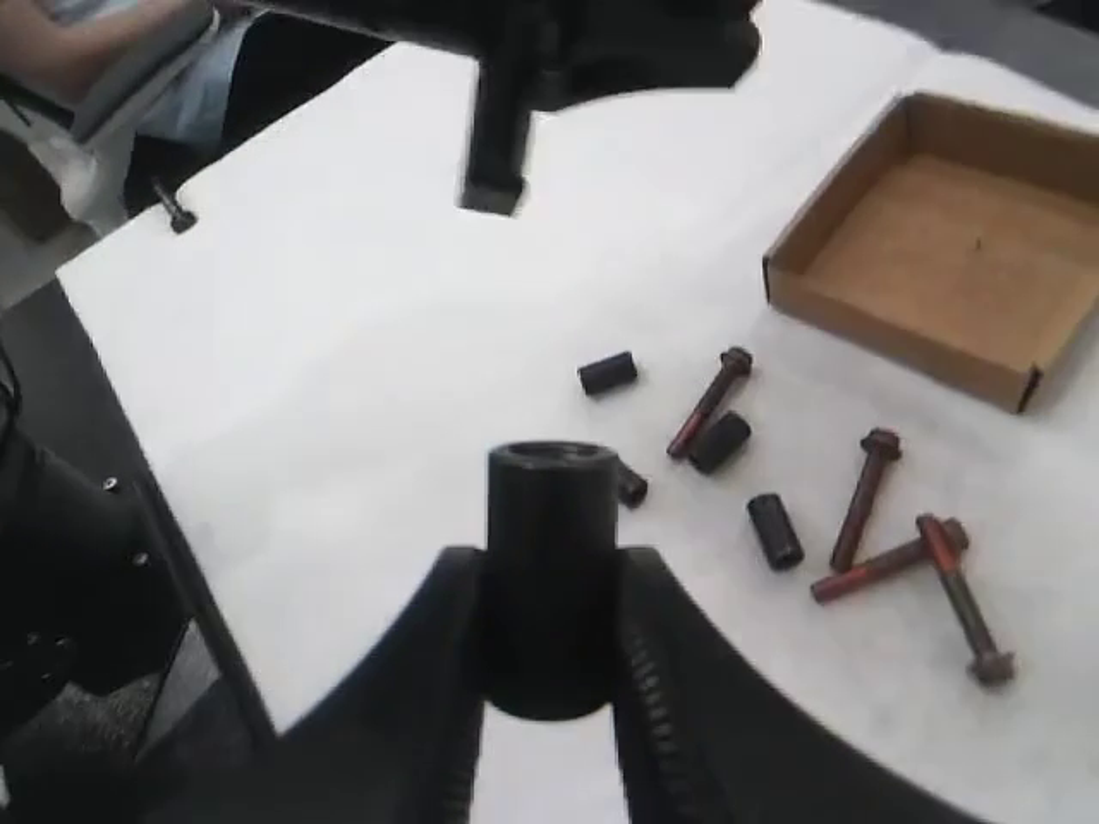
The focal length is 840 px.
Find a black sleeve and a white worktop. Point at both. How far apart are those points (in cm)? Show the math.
Black sleeve: pixel (550, 517), depth ≈ 10.6 cm
White worktop: pixel (346, 344), depth ≈ 58.8 cm
Difference in the image plane ≈ 14.7 cm
Depth difference = 58.8 - 10.6 = 48.2 cm
Distance = sqrt(difference in the image plane^2 + depth difference^2) = sqrt(14.7^2 + 48.2^2) = 50.4 cm
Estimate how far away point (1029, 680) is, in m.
0.37
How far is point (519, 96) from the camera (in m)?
0.27
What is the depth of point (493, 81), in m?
0.27
